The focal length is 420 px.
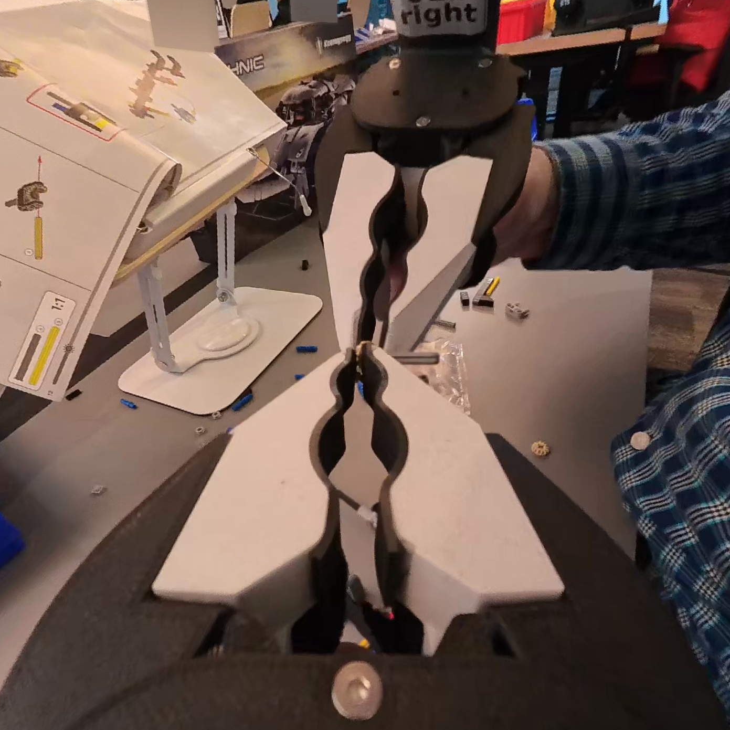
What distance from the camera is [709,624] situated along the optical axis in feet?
0.63

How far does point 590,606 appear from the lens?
0.06 m

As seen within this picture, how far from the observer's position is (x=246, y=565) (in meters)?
0.07

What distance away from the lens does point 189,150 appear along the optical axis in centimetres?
41.5

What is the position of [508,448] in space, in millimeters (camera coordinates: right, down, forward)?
(31, 18, 90)

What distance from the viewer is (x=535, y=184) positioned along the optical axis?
0.26 m

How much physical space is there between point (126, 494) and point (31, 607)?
0.317ft

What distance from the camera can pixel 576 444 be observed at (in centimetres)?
32.6

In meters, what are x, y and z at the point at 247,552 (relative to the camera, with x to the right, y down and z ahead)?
(-0.019, 0.031, 0.067)

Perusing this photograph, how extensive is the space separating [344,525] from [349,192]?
223 millimetres

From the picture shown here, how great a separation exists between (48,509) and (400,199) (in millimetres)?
387

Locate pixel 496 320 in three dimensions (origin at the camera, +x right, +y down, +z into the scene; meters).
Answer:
(0.143, -0.047, 0.466)

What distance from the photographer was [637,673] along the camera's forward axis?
0.05 meters

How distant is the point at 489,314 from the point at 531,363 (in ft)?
0.30

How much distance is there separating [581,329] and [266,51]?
0.58 m

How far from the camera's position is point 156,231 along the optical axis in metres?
0.34

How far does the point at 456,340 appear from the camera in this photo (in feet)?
1.47
